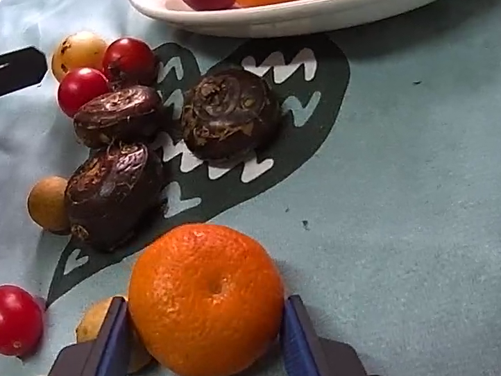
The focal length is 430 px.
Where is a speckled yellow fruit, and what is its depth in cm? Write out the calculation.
Position in the image: (47, 196)
Edges: (46, 177), (49, 231)
Span in pixels = √((49 − 46)² + (231 − 177)²) = 54 px
Physical span ≈ 2.5 cm
Distance from the camera = focal length × physical span ÷ span in pixels = 430 × 2.5 ÷ 54 = 19.9 cm
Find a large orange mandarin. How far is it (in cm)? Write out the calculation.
Position in the image: (205, 293)
Edges: (128, 301), (282, 301)
Span in pixels = 282 − 128 = 154 px
Physical span ≈ 4.3 cm
Distance from the camera = focal length × physical span ÷ span in pixels = 430 × 4.3 ÷ 154 = 12.0 cm
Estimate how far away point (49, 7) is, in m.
0.390
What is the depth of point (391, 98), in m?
0.153
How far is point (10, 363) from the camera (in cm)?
16.6
